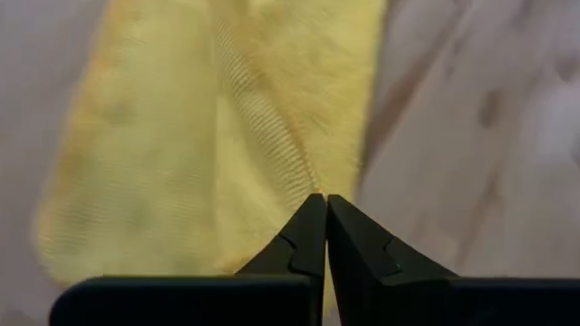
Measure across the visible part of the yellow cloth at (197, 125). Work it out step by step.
True size ≈ 16.6 cm
Edges: (69, 125), (363, 125)
Size in pixels = 363 - 69 = 294 px
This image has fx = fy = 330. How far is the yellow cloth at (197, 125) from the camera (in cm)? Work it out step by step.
Depth = focal length · true size / size in pixels = 330 · 16.6 / 294 = 18.6 cm
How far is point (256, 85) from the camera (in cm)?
19.3
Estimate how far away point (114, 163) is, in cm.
16.3
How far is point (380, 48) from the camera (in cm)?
23.8
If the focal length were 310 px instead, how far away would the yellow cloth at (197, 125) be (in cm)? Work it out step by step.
Depth = focal length · true size / size in pixels = 310 · 16.6 / 294 = 17.5 cm
